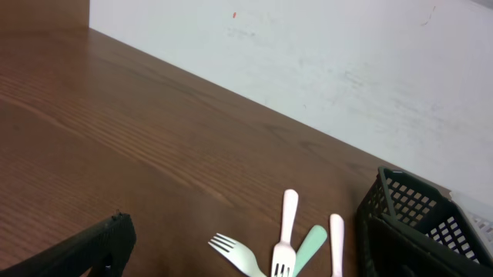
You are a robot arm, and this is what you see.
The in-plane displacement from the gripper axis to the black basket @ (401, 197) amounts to 233 mm to the right and 175 mm down.
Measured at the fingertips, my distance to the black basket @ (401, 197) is 371 mm.
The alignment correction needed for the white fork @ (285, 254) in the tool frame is 45 mm to the right and 185 mm down.
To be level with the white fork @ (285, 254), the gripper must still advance 138 mm.
